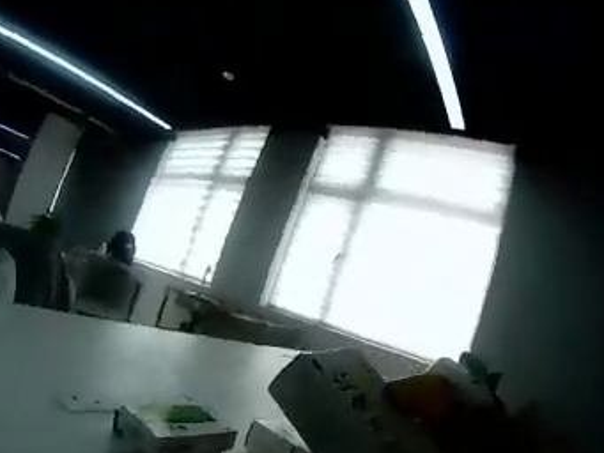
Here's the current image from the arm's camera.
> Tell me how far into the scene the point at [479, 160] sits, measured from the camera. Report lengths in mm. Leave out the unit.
2761
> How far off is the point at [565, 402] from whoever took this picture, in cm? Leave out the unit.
173.9
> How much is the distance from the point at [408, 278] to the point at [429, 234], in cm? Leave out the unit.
38.1
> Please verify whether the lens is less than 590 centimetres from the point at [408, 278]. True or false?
True.
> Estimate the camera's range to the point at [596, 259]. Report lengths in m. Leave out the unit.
1.966
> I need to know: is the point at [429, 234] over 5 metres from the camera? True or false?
False.
